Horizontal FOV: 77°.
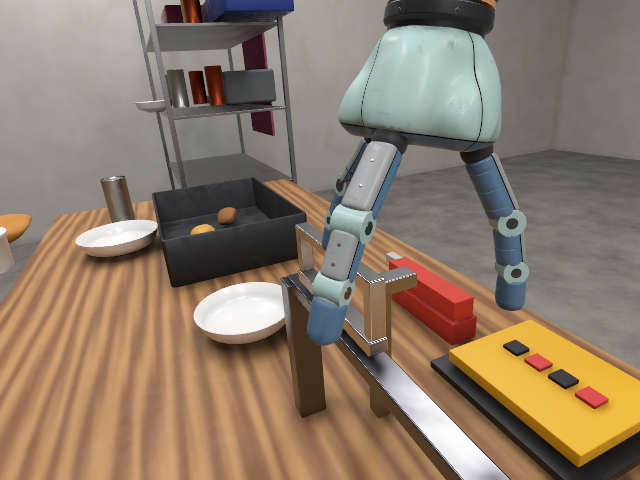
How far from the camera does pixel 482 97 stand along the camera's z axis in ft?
0.657

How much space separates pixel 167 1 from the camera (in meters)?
3.878

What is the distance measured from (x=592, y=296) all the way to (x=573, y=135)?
4980mm

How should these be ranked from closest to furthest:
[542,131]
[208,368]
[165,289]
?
[208,368]
[165,289]
[542,131]

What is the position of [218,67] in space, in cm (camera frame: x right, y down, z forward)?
(-59.8, -101.6, 235.2)

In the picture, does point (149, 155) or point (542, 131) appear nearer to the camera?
point (149, 155)

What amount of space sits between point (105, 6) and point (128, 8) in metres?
0.194

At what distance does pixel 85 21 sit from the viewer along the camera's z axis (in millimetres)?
3672

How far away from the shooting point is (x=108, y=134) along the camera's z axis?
13.205ft

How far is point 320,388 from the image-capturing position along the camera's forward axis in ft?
1.912

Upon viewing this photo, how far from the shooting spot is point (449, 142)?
0.669 feet

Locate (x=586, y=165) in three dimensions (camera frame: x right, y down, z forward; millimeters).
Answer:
(3645, -1019, 5462)

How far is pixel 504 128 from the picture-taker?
6114 mm

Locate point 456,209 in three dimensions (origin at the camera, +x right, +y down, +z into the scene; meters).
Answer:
(1.400, -0.313, 4.095)

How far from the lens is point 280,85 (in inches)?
179.50

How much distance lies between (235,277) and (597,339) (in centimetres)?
194.6

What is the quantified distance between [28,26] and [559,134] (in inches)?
280.94

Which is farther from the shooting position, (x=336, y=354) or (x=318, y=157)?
(x=318, y=157)

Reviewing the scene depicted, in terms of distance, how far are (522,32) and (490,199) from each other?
678.3 centimetres

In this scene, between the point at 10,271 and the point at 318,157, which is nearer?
the point at 10,271

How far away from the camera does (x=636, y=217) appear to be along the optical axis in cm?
354.6

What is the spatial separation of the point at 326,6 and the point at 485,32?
4.962 m

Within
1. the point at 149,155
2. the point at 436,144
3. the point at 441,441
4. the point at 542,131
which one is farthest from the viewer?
the point at 542,131
